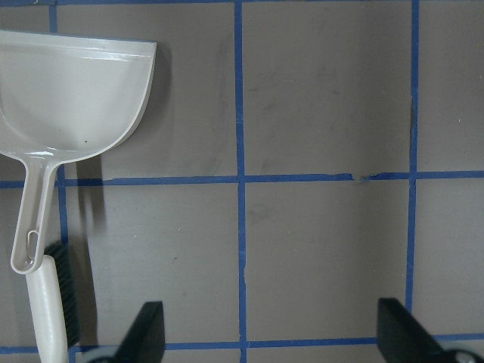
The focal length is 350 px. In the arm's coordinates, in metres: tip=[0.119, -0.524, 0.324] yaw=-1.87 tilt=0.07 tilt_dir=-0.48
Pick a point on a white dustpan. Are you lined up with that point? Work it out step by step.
White dustpan: at (74, 94)
Spot straight below the gripper: (250, 216)
Error right in the image ≈ -0.231 m
Error up in the image ≈ 0.171 m
Image right, in the arm's axes = (cos(yaw), sin(yaw)) = (cos(-1.87), sin(-1.87)) = (-0.295, -0.956)
Image up, in the arm's axes = (-sin(yaw), cos(yaw)) = (0.956, -0.295)
Move = error right · image right + error up · image up = -0.231 · (-0.295, -0.956) + 0.171 · (0.956, -0.295) = (0.232, 0.170) m
Target = tip + move = (0.119, -0.524) + (0.232, 0.170) = (0.351, -0.354) m
Length of the move = √(0.232² + 0.170²) = 0.288 m
Lined up (within 0.02 m)? 0.288 ≥ 0.02, so no
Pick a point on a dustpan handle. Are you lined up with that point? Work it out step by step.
Dustpan handle: at (29, 242)
Spot straight below the gripper: (250, 216)
Error right in the image ≈ -0.255 m
Error up in the image ≈ -0.013 m
Image right, in the arm's axes = (cos(yaw), sin(yaw)) = (cos(-1.87), sin(-1.87)) = (-0.295, -0.956)
Image up, in the arm's axes = (-sin(yaw), cos(yaw)) = (0.956, -0.295)
Move = error right · image right + error up · image up = -0.255 · (-0.295, -0.956) + (-0.013) · (0.956, -0.295) = (0.063, 0.248) m
Target = tip + move = (0.119, -0.524) + (0.063, 0.248) = (0.182, -0.276) m
Length of the move = √(0.063² + 0.248²) = 0.256 m
Lined up (within 0.02 m)? 0.256 ≥ 0.02, so no
